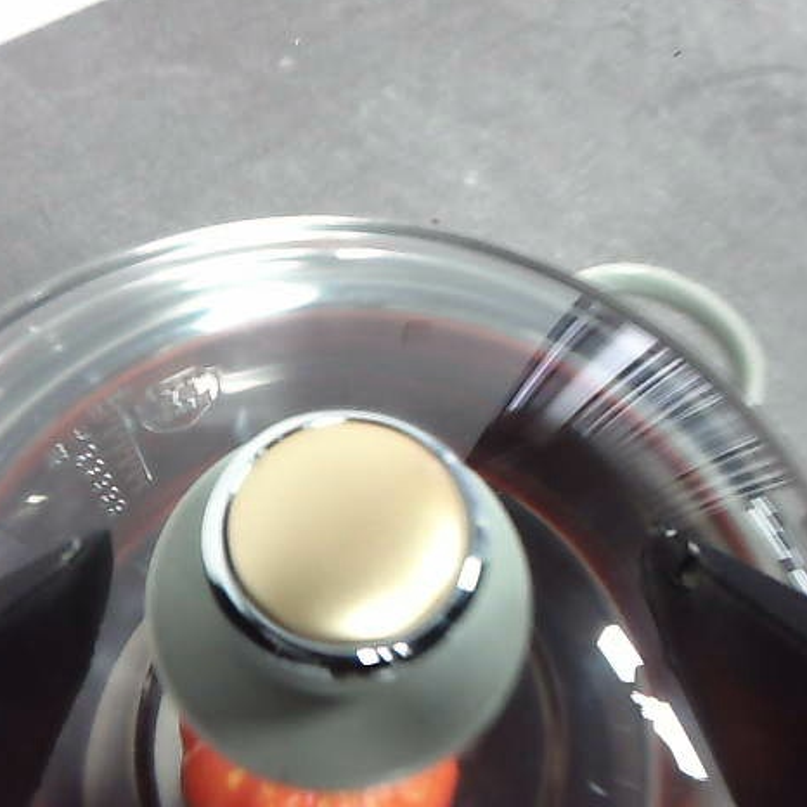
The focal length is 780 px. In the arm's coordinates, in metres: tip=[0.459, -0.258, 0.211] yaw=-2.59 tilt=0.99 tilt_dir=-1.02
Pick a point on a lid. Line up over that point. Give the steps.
Lid: pixel (80, 413)
Going straight down, the gripper lands at: (379, 559)
Gap right in the image ≈ -0.082 m
Gap up in the image ≈ 0.067 m
Image right, in the arm's axes = (cos(yaw), sin(yaw)) = (cos(-2.59), sin(-2.59)) = (-0.852, -0.524)
Image up, in the arm's axes = (-sin(yaw), cos(yaw)) = (0.524, -0.852)
Move = gap right · image right + gap up · image up = -0.082 · (-0.852, -0.524) + 0.067 · (0.524, -0.852) = (0.105, -0.014) m
New position = tip + move = (0.459, -0.258) + (0.105, -0.014) = (0.564, -0.272) m
Length of the move = √(0.105² + (-0.014)²) = 0.106 m
Lined up before moving (within 0.02 m)? 0.106 ≥ 0.02, so no
